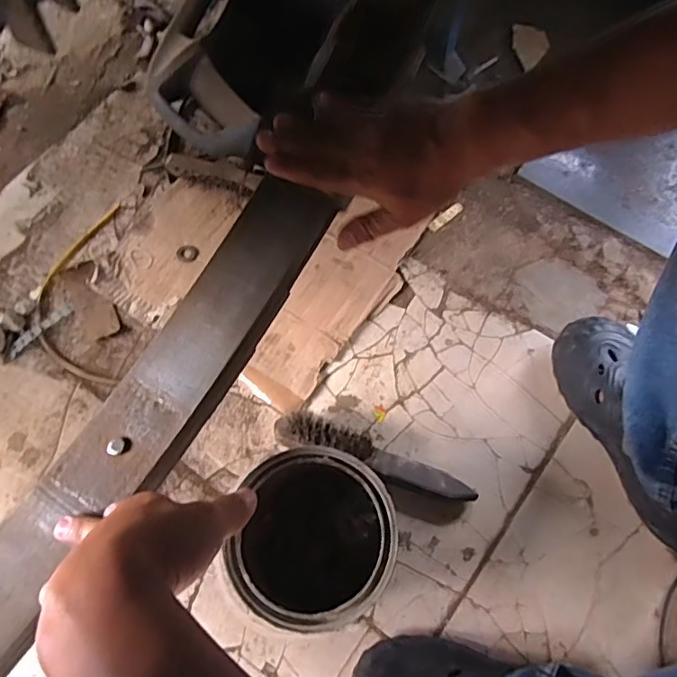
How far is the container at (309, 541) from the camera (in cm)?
54.1
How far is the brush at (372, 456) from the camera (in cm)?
62.5
